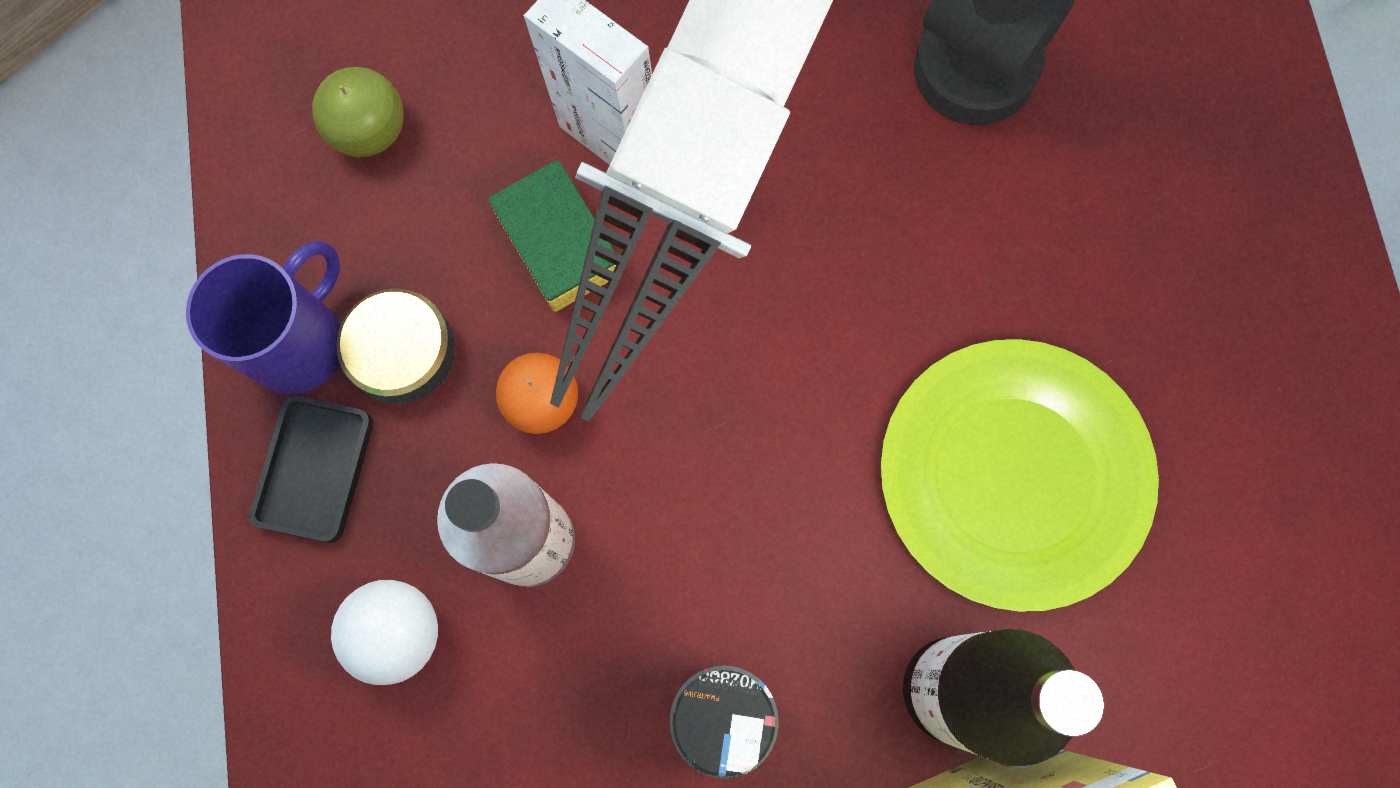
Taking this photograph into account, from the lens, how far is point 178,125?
201.5cm

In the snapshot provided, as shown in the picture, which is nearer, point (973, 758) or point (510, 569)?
point (510, 569)

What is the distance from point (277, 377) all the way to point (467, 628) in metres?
0.233

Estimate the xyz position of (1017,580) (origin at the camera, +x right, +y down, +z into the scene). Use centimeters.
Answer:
(23.2, 13.6, 85.5)

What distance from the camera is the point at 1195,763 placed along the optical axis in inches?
32.84

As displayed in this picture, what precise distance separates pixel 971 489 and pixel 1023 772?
230 millimetres

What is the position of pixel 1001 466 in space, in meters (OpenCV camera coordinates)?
(0.227, 0.055, 0.882)

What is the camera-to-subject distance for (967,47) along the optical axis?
0.866 m

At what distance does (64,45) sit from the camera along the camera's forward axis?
2.056 m

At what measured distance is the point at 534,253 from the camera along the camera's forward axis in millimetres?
899

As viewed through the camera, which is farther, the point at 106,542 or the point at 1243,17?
the point at 106,542

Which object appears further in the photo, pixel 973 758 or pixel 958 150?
pixel 958 150

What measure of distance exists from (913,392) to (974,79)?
253 mm

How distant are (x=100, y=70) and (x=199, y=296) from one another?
147.7cm

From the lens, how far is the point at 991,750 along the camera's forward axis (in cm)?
65.3

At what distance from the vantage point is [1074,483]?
2.880ft

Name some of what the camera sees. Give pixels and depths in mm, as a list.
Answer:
- can [396, 346]: 885 mm

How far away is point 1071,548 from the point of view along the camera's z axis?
0.863m
